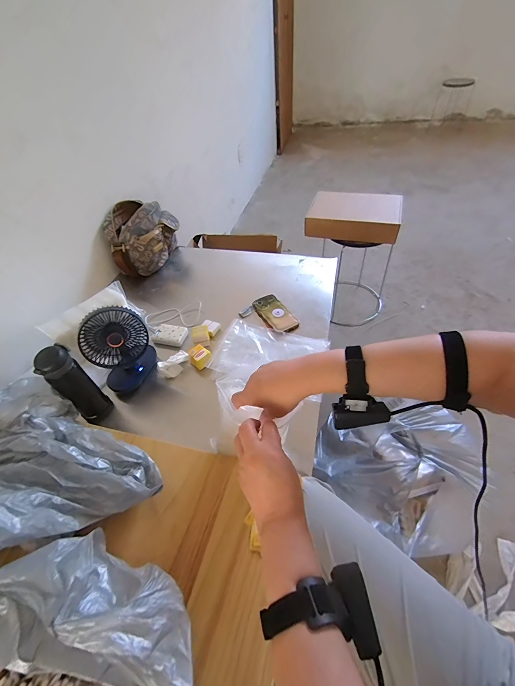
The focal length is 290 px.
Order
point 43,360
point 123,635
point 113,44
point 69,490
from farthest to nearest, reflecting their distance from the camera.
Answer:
point 113,44 → point 43,360 → point 69,490 → point 123,635

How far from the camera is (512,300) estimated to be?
1477mm

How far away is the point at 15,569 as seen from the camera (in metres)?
0.331

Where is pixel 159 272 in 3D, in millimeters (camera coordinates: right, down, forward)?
(-374, -267, 1115)

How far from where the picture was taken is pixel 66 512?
456mm

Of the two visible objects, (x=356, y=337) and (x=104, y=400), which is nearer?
(x=104, y=400)

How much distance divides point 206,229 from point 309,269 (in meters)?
1.095

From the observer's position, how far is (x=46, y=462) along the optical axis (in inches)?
19.01

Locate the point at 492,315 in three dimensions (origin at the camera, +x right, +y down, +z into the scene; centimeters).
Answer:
(115.8, -13.7, 144.2)

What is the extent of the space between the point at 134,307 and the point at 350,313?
43.45 inches

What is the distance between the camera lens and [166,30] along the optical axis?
1297 millimetres

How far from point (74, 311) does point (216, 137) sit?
153.9 centimetres

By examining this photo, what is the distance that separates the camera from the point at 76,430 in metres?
0.530

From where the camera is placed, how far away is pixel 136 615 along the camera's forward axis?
0.974 ft

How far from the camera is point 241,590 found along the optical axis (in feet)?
1.553

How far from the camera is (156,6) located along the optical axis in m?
1.233

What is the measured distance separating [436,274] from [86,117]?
198.5 cm

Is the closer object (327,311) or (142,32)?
(327,311)

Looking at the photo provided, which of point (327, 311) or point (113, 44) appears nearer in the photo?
point (327, 311)

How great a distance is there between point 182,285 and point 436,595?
113.1cm

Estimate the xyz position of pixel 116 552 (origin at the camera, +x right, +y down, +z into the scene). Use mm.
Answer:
(-232, 344, 480)

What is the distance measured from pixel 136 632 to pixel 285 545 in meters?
0.169

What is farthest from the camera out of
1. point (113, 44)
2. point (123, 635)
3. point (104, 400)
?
point (113, 44)
